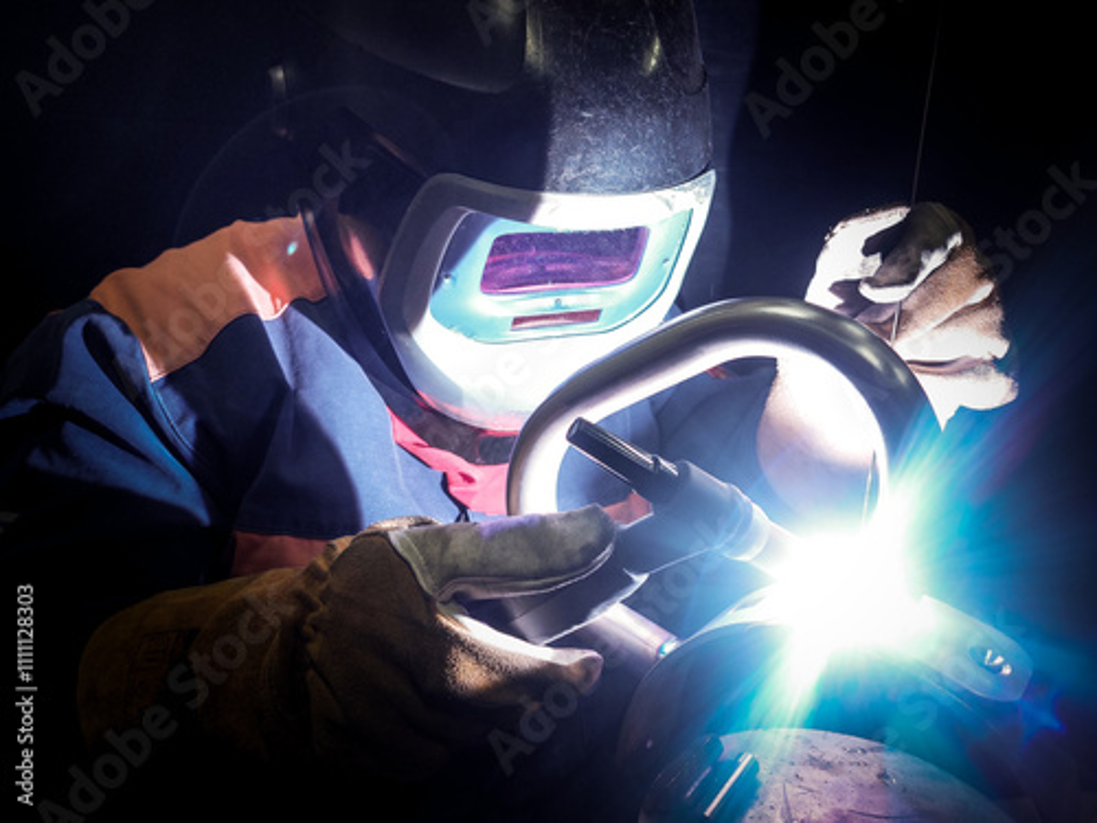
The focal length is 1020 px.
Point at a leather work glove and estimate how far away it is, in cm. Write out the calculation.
Position in the image: (356, 648)
Edges: (80, 696), (611, 551)
Size in the image = sqrt((611 - 80)^2 + (696 - 551)^2) = 550 px
Physical size: about 29.0 cm
Distance from the camera = focal length * physical size / size in the image = 1020 * 29.0 / 550 = 53.8 cm
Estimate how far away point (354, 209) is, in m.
0.733
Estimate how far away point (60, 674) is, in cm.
60.1
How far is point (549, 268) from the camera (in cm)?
77.2
